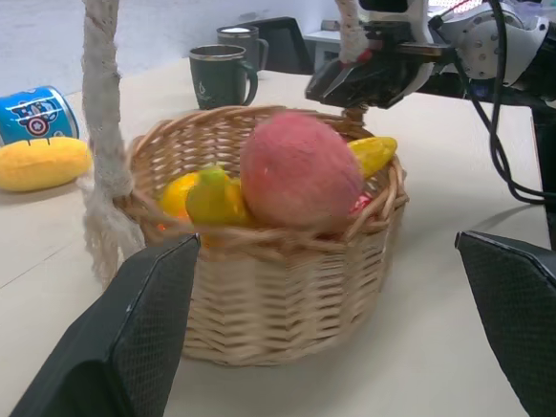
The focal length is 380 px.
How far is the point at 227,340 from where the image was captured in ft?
0.687

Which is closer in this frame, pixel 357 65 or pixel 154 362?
pixel 154 362

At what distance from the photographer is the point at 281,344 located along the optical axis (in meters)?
0.210

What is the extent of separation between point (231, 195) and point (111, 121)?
0.213 ft

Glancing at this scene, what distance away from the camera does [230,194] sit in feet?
0.637

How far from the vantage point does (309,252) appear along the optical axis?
18.0 cm

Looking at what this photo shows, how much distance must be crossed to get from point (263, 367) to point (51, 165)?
1.035 ft

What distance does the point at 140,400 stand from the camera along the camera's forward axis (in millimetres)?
62

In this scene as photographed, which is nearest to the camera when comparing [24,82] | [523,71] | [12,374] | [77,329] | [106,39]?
[77,329]

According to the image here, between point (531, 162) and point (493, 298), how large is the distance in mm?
484

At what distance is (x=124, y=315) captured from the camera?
6.1 centimetres

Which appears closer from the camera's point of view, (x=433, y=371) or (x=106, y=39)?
(x=106, y=39)

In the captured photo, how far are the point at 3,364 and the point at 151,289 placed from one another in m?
0.229

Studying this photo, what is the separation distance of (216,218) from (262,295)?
4.5 cm

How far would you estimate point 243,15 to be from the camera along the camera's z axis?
0.972 metres

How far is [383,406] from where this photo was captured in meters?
0.205

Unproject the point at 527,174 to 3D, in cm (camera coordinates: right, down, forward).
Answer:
(30.0, -4.1, 44.4)

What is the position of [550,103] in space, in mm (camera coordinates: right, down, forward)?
(247, -95, 335)

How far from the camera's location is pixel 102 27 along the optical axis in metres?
0.153

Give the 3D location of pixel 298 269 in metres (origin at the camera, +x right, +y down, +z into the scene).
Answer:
(0.010, 0.030, 0.184)

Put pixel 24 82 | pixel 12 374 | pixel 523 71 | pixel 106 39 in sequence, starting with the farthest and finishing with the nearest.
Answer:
pixel 24 82 → pixel 523 71 → pixel 12 374 → pixel 106 39

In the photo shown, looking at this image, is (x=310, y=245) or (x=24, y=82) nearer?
(x=310, y=245)

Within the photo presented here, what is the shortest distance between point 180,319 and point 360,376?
0.562 ft
